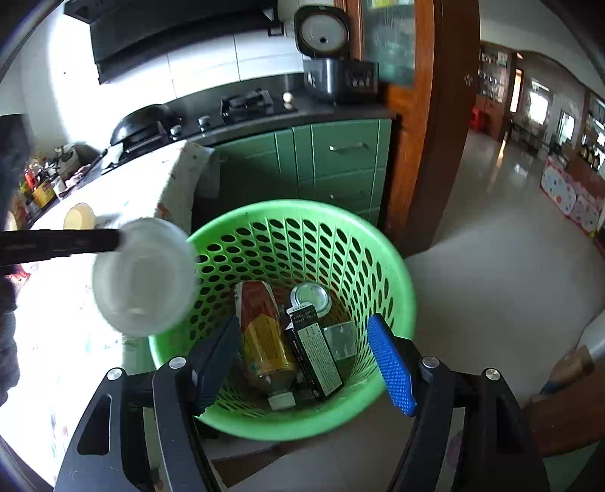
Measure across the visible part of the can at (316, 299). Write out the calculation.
Real size ~ 6.4 cm
Opposite edges: (291, 291), (331, 305)
Size in the image = sqrt((331 - 291)**2 + (305 - 291)**2) = 42 px
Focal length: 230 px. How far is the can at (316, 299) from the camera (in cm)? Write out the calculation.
Distance = focal length * real size / size in the image = 230 * 6.4 / 42 = 35.0 cm
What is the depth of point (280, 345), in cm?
27.3
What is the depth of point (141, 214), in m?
0.299
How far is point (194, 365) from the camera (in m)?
0.073
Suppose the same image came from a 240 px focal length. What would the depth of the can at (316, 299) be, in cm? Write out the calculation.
Distance = focal length * real size / size in the image = 240 * 6.4 / 42 = 36.6 cm
